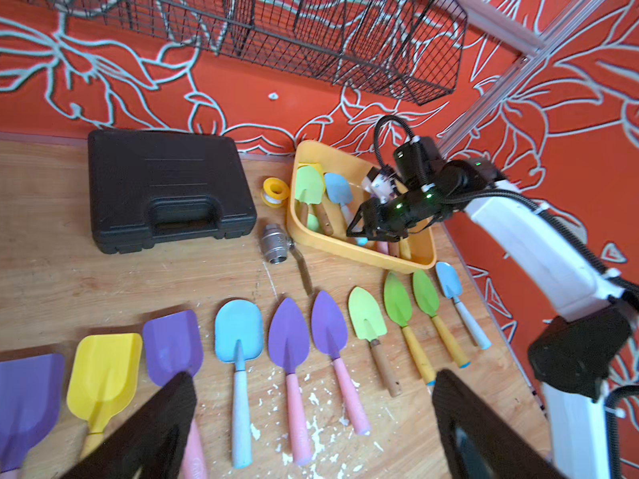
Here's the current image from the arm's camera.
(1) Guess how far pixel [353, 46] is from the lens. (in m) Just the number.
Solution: 0.488
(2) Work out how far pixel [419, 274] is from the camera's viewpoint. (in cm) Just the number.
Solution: 65.0
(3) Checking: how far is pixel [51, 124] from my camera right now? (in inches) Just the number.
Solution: 17.1
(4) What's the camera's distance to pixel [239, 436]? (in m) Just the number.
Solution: 0.349
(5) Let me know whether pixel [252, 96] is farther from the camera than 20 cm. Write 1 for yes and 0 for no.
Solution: 1
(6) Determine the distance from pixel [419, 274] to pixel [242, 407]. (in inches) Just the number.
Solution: 18.3
